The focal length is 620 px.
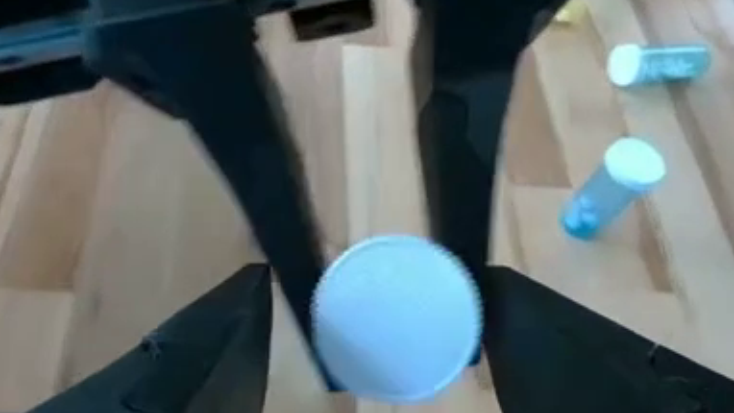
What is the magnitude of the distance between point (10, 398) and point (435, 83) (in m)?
0.235

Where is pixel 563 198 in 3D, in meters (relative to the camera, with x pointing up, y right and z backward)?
(0.005, 0.112, -0.362)

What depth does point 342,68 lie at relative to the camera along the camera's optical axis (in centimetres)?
38.5

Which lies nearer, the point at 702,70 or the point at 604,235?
the point at 604,235

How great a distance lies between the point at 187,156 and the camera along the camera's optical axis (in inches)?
13.04

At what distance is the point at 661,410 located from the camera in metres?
0.063

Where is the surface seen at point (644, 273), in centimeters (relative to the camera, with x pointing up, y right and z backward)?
(-3.6, 15.0, -34.6)

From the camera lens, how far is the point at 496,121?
0.411 ft

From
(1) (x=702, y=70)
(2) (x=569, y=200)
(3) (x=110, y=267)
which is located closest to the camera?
(3) (x=110, y=267)

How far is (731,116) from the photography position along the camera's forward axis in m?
0.424

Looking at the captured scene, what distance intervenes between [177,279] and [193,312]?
223mm

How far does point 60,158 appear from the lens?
31.7 cm

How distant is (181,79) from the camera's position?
0.365ft

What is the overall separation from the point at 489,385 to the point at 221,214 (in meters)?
0.155

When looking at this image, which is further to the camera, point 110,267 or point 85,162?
point 85,162

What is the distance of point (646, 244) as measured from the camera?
14.04 inches

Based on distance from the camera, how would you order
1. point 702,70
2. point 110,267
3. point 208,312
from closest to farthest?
point 208,312
point 110,267
point 702,70

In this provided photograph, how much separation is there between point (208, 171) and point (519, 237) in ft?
0.563

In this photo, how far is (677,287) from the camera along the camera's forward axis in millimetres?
346

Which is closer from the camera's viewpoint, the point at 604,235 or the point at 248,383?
the point at 248,383

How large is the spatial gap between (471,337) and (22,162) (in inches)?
11.46

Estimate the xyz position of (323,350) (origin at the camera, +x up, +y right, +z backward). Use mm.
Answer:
(-24, -7, -102)
